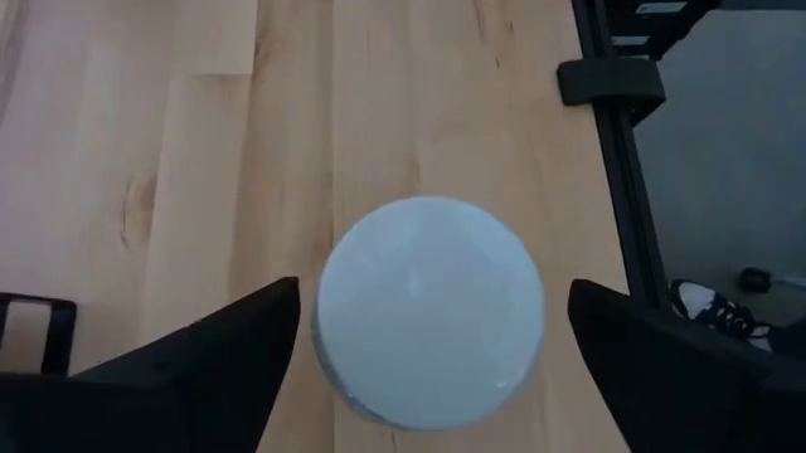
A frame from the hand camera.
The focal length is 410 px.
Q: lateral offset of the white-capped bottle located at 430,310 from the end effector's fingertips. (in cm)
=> 0.5 centimeters to the left
